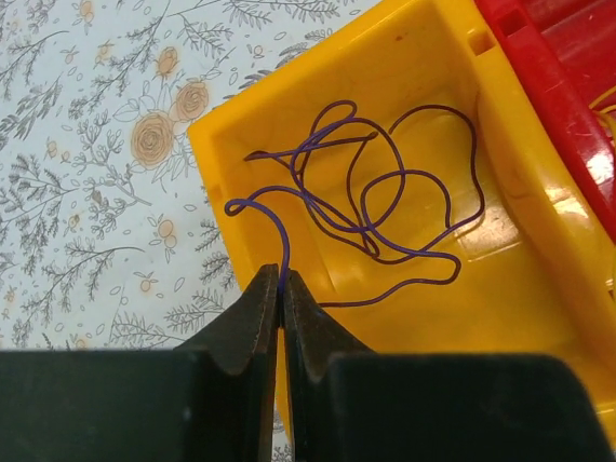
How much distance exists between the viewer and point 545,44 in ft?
0.43

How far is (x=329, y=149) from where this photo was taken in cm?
23.6

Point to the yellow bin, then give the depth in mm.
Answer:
(510,288), 199 mm

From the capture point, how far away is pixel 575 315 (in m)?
0.17

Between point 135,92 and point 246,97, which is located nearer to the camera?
point 246,97

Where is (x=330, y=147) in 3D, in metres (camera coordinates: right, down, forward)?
(0.012, -0.047, 0.236)

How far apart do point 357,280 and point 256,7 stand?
183mm

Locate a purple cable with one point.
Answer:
(380,217)

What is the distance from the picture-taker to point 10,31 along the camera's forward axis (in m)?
0.37

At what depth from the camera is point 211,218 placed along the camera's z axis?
10.57 inches

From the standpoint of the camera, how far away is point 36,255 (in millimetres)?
334

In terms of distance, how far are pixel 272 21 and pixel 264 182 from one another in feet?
0.40

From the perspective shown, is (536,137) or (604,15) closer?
(536,137)

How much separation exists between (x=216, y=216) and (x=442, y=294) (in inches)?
4.55

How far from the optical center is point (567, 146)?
12.8 centimetres

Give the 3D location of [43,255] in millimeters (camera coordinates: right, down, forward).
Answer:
(-214, 20, 330)

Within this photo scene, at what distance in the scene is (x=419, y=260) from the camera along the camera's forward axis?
215 mm

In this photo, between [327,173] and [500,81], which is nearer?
[500,81]

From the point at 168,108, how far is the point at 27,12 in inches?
7.90
